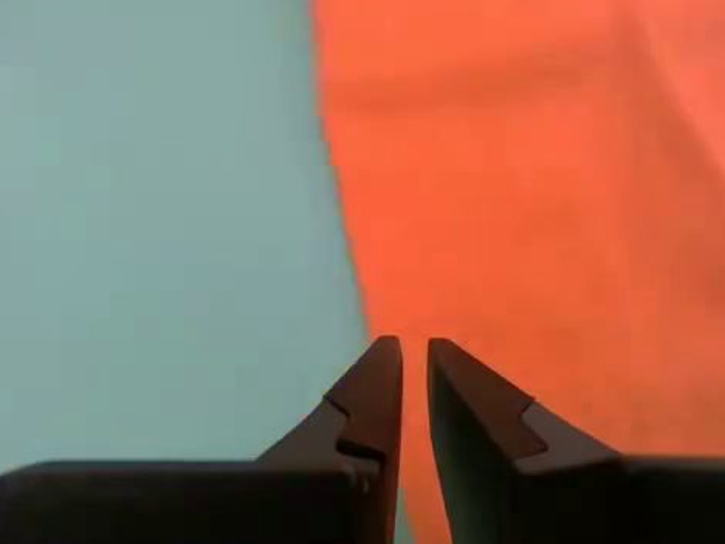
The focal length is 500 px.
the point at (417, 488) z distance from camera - 137 mm
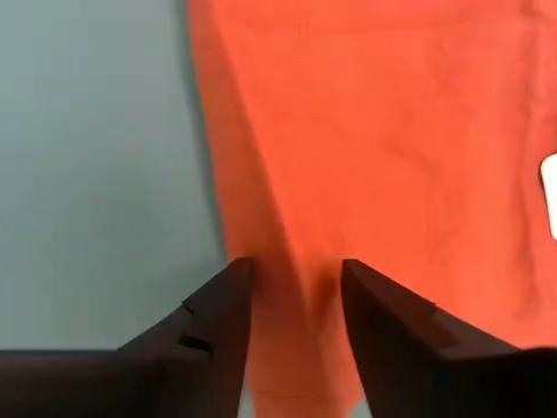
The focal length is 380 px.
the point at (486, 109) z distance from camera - 147 mm
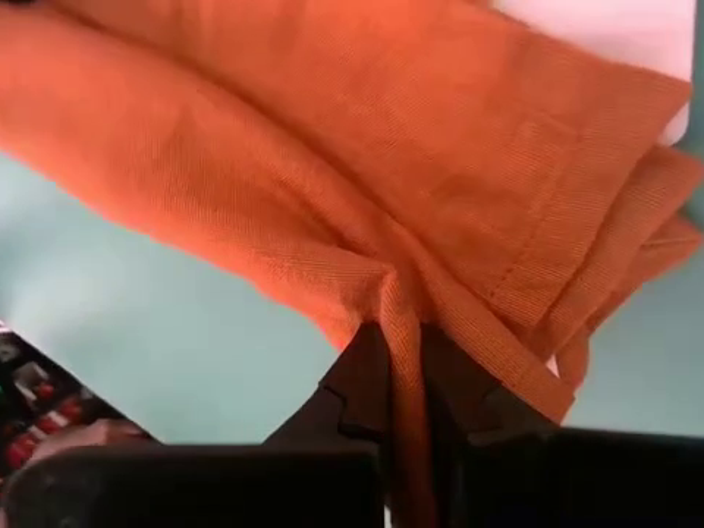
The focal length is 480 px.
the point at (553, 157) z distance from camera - 116 mm
